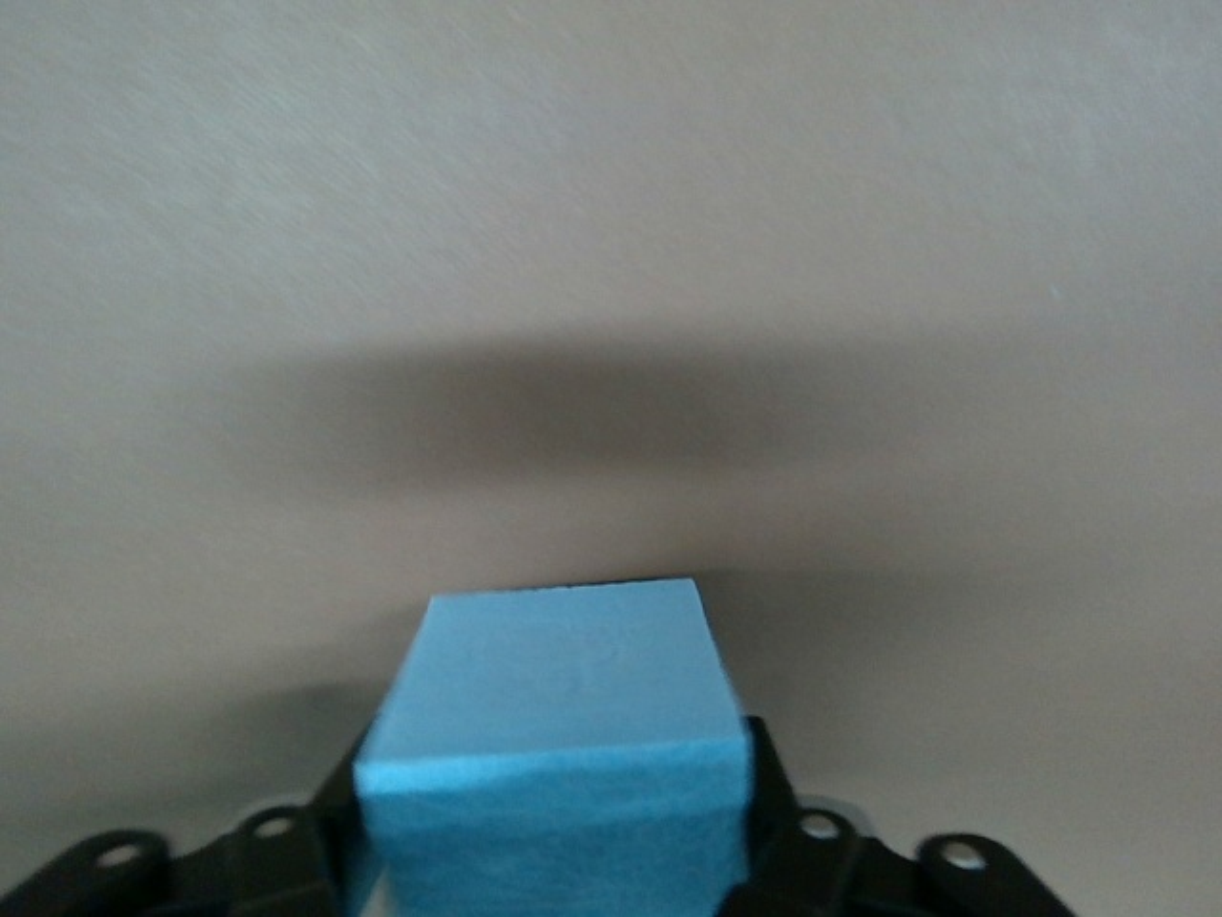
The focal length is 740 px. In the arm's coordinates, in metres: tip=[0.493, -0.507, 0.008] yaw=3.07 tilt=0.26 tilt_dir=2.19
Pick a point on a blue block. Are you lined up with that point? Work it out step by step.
Blue block: pixel (554, 755)
Spot straight below the gripper: (570, 746)
Error right in the picture ≈ -0.006 m
Error up in the picture ≈ 0.030 m
Picture right, in the arm's axes = (cos(yaw), sin(yaw)) = (cos(3.07), sin(3.07)) = (-0.997, 0.072)
Picture up, in the arm's axes = (-sin(yaw), cos(yaw)) = (-0.072, -0.997)
Move = error right × picture right + error up × picture up = -0.006 × (-0.997, 0.072) + 0.030 × (-0.072, -0.997) = (0.004, -0.030) m
Goal = tip + move = (0.493, -0.507) + (0.004, -0.030) = (0.497, -0.537) m
Distance to move = √(0.004² + (-0.030)²) = 0.030 m
Lined up (within 0.02 m)? 0.030 ≥ 0.02, so no
